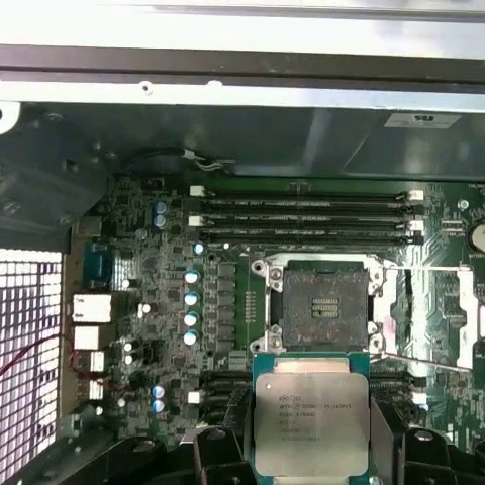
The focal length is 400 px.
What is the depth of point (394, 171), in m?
0.269
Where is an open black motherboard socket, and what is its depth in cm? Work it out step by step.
Location: (318, 303)
Endpoints: (283, 310), (367, 310)
Size in the image = 367 − 283 = 84 px
True size ≈ 5.8 cm
Depth = focal length × true size ÷ size in the image = 400 × 5.8 ÷ 84 = 27.6 cm
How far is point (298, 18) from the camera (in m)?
0.308
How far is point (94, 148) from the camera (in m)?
0.211
